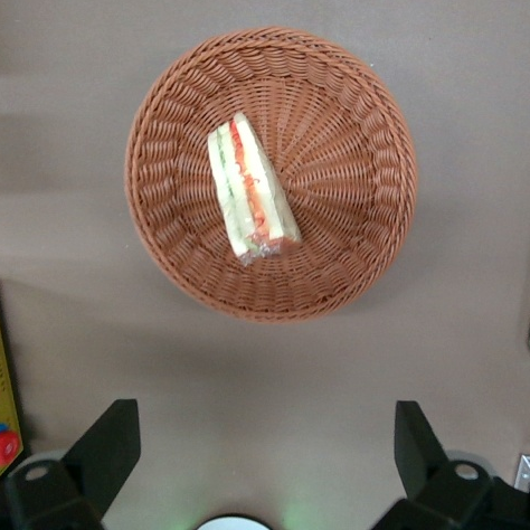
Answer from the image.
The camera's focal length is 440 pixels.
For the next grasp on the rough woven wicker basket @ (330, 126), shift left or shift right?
Right, no doubt.

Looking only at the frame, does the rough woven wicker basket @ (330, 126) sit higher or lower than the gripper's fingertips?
In the frame, the rough woven wicker basket @ (330, 126) appears higher than the gripper's fingertips.

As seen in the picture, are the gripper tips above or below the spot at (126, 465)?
The gripper tips appear above the spot at (126, 465) in the picture.

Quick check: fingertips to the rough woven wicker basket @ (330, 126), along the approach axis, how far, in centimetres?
About 31.4 centimetres along the axis.

